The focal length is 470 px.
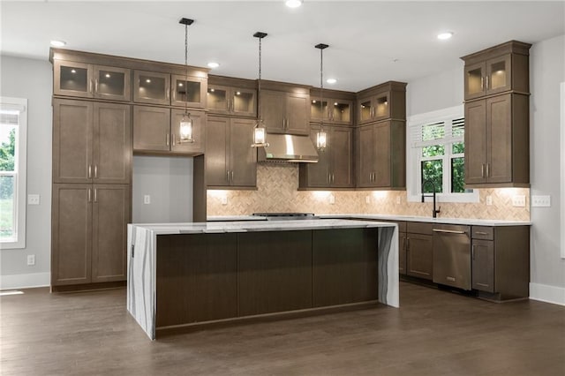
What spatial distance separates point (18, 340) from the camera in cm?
374

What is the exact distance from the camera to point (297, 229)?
4.44 m

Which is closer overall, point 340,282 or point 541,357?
point 541,357

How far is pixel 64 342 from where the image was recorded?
3.68 m

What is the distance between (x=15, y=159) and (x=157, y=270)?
10.7ft

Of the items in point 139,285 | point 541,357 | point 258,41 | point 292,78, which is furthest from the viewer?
point 292,78

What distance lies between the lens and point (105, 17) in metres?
4.65

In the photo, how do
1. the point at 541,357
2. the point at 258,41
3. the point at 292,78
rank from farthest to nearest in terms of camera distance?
the point at 292,78 → the point at 258,41 → the point at 541,357

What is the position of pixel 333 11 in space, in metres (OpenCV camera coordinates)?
(0.48, -1.67, 4.47)

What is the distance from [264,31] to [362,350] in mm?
3342

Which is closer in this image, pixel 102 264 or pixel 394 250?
pixel 394 250

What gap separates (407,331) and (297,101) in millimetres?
4363

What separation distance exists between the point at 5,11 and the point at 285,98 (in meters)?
3.91

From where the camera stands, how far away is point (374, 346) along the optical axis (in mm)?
3598

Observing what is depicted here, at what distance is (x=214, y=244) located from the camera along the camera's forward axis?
423cm

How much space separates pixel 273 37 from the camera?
5.20 m

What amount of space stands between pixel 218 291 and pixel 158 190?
9.35ft

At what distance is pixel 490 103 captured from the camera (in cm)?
557

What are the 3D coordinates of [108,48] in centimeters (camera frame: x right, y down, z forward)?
(-208, -166, 563)

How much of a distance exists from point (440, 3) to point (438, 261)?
9.89 ft

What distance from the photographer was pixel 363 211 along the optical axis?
27.0 feet

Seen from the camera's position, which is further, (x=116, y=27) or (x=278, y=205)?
(x=278, y=205)

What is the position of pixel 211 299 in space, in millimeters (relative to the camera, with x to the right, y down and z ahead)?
(-634, 997, 4219)
